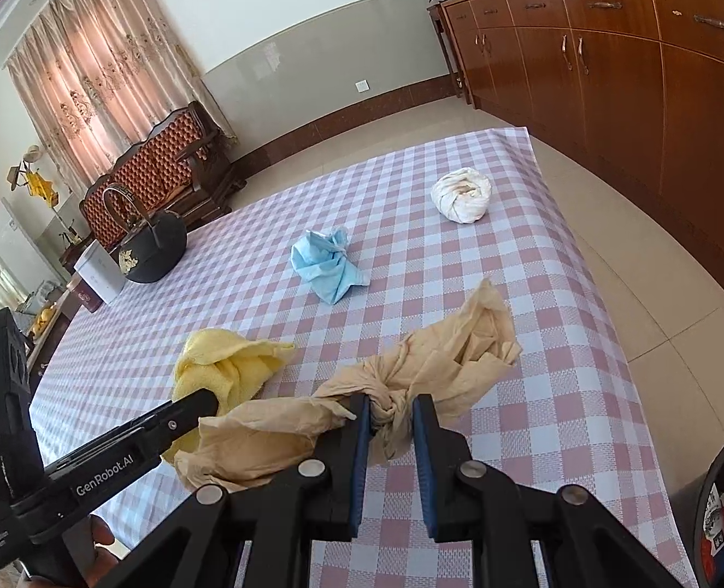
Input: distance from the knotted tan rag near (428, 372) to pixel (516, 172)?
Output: 27.1 cm
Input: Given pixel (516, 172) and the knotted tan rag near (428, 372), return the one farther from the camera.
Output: pixel (516, 172)
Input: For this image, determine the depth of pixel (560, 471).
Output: 11.6 cm
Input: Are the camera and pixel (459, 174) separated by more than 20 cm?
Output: yes
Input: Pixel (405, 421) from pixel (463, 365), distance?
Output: 3.2 cm
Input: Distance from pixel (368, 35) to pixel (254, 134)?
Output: 116.1 cm
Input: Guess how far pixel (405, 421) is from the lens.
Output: 11.9 cm
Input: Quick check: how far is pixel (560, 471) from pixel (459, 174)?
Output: 23.0 cm
